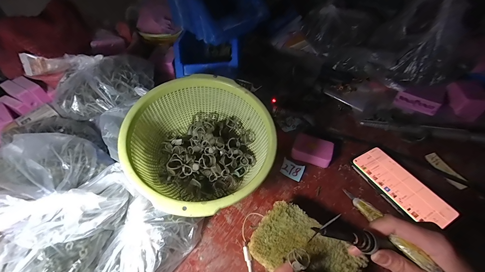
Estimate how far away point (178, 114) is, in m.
0.261
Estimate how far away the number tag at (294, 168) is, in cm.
40.5
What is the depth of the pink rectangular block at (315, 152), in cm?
41.5
